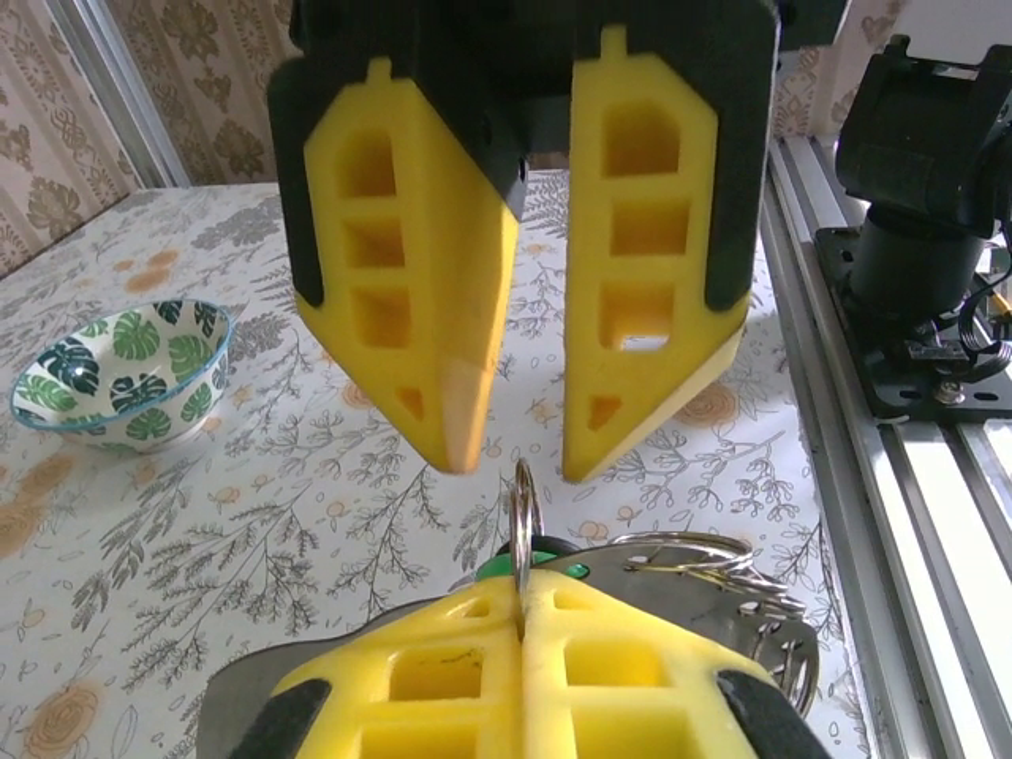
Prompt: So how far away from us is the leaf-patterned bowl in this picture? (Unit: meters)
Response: About 0.405 m.

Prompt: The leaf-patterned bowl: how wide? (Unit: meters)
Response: About 0.119 m.

